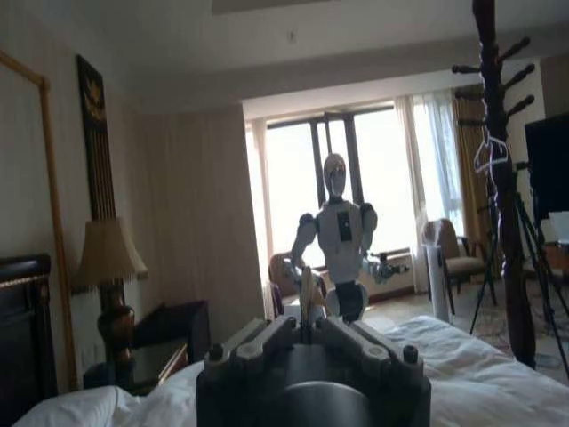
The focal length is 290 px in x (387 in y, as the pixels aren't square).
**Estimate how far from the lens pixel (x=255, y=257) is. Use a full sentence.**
The distance between the lens and pixel (x=255, y=257) is 132.6 in.

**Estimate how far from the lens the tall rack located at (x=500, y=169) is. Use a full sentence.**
The distance between the lens and the tall rack located at (x=500, y=169) is 51.0 in.

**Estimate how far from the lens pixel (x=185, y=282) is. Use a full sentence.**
The distance between the lens and pixel (x=185, y=282) is 128.0 in.

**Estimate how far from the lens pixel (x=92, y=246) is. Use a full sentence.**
The distance between the lens and pixel (x=92, y=246) is 69.7 in.

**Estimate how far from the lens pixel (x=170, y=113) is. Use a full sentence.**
The distance between the lens and pixel (x=170, y=113) is 133.9 in.

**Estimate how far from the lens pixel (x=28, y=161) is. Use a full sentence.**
The distance between the lens and pixel (x=28, y=161) is 61.8 in.

